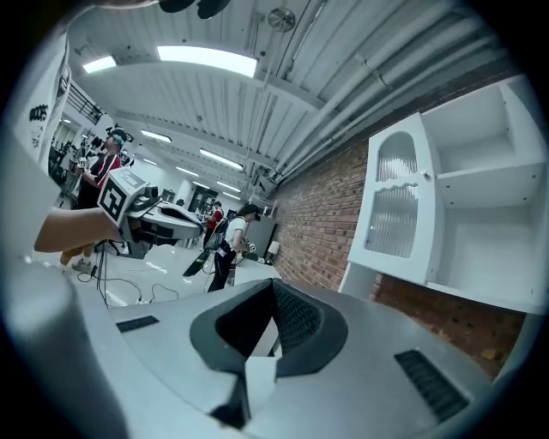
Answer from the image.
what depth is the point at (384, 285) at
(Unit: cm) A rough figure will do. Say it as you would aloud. fifty-two centimetres
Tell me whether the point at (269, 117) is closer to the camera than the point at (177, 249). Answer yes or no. yes
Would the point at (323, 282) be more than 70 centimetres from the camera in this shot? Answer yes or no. yes
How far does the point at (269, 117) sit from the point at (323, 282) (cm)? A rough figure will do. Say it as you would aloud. two hundred thirty centimetres
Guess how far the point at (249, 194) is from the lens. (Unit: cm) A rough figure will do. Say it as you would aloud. four hundred two centimetres
